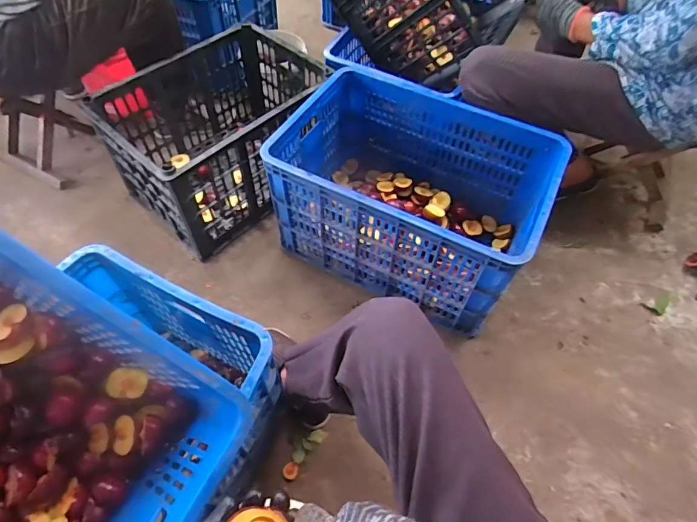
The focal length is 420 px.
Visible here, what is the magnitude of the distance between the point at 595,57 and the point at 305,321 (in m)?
0.86

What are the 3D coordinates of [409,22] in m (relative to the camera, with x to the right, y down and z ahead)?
(0.156, -0.607, 1.069)

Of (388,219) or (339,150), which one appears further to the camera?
(339,150)

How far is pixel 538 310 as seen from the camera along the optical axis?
0.99m

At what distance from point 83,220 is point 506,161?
1.12 m

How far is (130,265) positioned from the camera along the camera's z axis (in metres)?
0.68

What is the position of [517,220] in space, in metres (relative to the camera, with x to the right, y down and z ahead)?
(0.428, -0.104, 1.072)

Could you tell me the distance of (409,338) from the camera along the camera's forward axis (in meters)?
0.46

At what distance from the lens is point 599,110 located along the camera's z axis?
0.95m

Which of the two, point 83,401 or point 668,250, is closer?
point 83,401

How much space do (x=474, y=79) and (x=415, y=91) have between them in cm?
13.1

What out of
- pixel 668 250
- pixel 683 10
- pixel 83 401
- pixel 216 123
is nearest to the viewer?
pixel 83 401

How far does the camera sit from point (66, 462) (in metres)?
0.55

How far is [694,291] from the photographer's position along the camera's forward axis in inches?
39.15

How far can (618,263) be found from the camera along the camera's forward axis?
3.500 feet

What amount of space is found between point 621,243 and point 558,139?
432mm

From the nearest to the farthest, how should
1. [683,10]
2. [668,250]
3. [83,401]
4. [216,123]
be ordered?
[83,401] < [683,10] < [668,250] < [216,123]

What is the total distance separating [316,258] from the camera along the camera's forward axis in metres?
1.03

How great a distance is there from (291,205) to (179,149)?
47.6 centimetres

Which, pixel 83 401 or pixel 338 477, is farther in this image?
pixel 338 477

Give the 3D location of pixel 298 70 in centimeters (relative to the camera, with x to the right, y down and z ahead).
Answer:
(-13.2, -50.5, 111.6)

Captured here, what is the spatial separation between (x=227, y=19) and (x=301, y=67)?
35.0cm

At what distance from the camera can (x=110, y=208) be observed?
1158 millimetres
